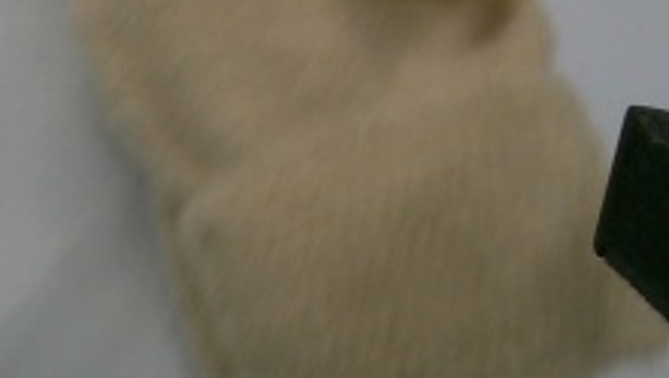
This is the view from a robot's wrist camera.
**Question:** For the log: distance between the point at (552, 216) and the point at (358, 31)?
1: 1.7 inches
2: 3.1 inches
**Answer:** 1

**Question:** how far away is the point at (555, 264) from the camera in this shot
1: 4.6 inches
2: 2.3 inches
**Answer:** 1

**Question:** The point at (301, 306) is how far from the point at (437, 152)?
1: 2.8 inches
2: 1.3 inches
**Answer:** 2

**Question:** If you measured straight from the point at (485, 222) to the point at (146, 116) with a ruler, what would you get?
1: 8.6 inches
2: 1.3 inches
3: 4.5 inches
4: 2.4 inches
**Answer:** 4

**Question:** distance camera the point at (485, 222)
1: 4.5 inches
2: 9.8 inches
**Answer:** 1

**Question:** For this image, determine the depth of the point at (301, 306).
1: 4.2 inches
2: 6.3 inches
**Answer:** 1

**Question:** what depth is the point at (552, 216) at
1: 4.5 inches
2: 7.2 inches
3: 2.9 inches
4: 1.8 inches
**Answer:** 1

